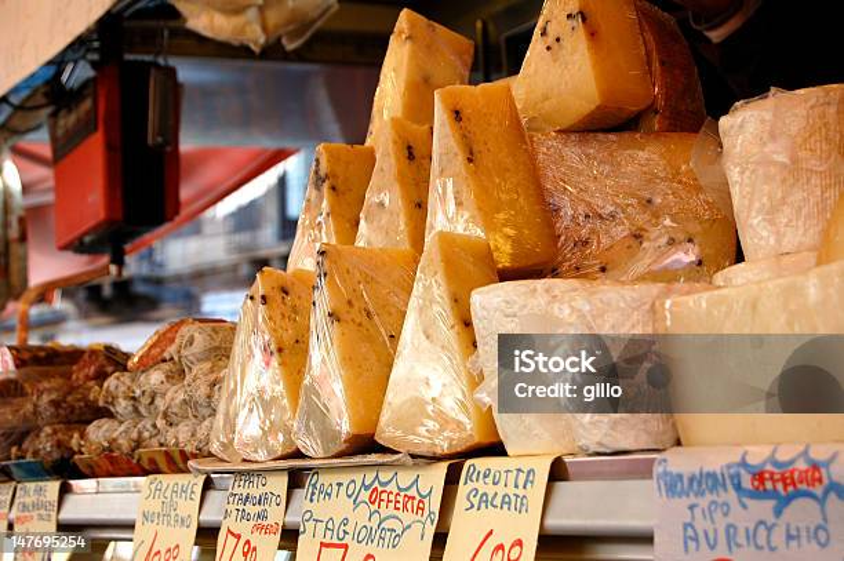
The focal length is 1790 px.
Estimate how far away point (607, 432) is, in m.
1.447
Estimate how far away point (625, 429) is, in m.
1.444
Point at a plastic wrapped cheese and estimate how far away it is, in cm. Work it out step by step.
Pixel: (571, 320)
Endpoints: (535, 281), (615, 450)
Apparent span = √((615 - 535)² + (450 - 281)²) = 187 px
Actual span ≈ 15.4 cm
Depth = focal length × actual span / apparent span = 1790 × 15.4 / 187 = 147.4 cm
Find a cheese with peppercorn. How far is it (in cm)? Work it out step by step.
Pixel: (352, 346)
Endpoints: (324, 456), (374, 250)
Apparent span = √((374 - 324)² + (456 - 250)²) = 212 px
Actual span ≈ 19.7 cm
Depth = focal length × actual span / apparent span = 1790 × 19.7 / 212 = 166.3 cm
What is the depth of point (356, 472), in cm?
158.9
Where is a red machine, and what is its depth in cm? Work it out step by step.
Pixel: (116, 157)
Endpoints: (93, 252), (139, 61)
Apparent span = √((139 - 93)² + (252 - 61)²) = 196 px
Actual span ≈ 35.9 cm
Depth = focal length × actual span / apparent span = 1790 × 35.9 / 196 = 327.9 cm
